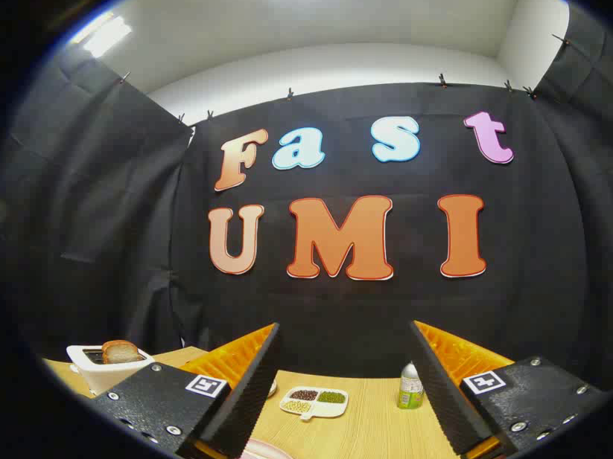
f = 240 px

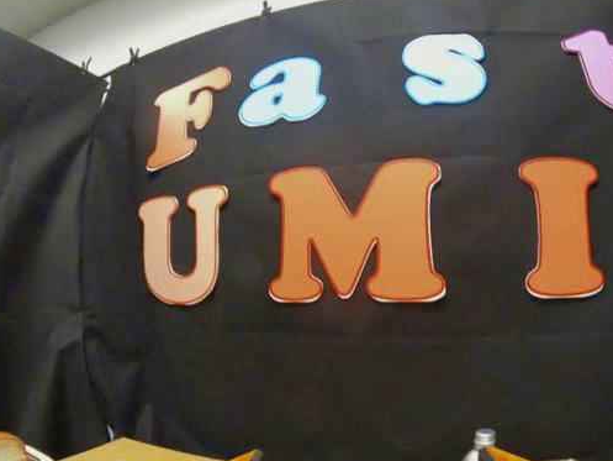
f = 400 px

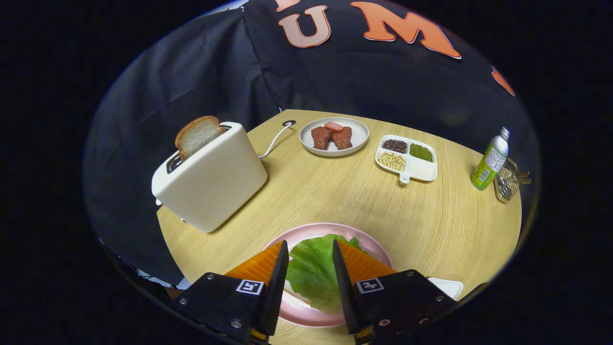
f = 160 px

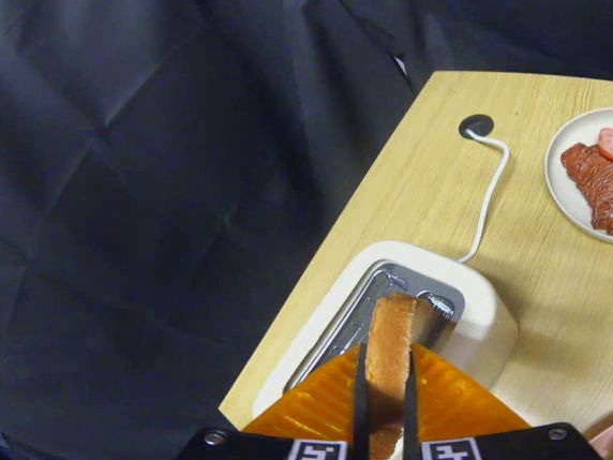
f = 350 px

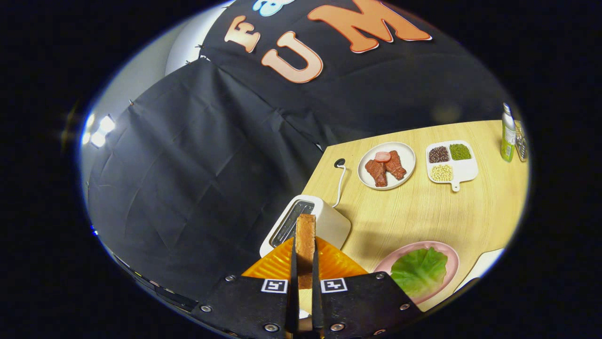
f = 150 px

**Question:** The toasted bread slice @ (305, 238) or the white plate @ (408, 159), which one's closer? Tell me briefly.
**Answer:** Pretty sure it's the toasted bread slice.

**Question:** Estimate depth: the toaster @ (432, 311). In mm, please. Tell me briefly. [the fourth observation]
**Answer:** It's 203 millimeters away.

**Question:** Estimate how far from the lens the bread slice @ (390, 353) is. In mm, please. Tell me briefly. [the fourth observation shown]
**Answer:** About 123 millimeters.

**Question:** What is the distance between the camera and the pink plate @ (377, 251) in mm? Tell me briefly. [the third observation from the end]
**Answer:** Looks like 185 millimeters.

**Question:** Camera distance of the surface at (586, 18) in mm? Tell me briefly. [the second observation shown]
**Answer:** About 778 millimeters.

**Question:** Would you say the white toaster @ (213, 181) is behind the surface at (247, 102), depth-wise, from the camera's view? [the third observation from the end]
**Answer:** No.

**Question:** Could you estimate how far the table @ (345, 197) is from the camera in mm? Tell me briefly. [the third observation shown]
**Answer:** I'd estimate 302 millimeters.

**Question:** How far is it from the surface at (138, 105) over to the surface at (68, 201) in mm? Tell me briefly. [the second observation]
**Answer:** Looks like 427 millimeters.

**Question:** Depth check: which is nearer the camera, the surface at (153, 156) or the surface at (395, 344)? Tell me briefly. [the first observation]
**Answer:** The surface at (395, 344), by the look of it.

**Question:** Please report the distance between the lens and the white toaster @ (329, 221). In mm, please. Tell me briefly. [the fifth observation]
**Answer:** About 330 millimeters.

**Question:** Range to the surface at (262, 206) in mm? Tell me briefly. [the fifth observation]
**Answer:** The depth is 940 millimeters.

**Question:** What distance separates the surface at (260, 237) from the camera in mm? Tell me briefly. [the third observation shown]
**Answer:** 269 millimeters.

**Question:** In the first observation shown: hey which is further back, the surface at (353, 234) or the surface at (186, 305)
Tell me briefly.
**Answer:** I think the surface at (186, 305).

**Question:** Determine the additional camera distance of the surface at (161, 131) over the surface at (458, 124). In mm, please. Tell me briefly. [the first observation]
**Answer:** Around 381 millimeters deeper.

